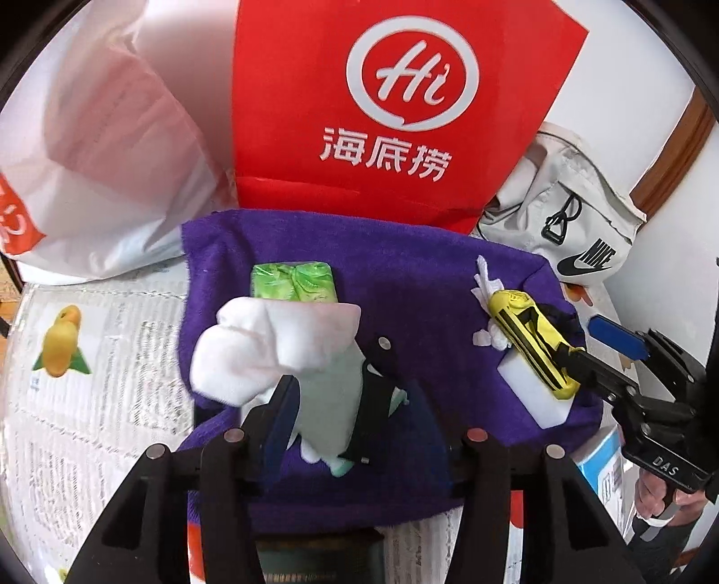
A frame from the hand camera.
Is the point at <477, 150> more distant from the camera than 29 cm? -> Nope.
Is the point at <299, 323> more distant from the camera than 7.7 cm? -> Yep.
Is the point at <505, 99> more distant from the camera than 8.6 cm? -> Yep.
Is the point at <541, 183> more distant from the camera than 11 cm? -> Yep.
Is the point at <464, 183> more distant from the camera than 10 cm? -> Yep.
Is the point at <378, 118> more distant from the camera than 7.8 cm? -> Yep.
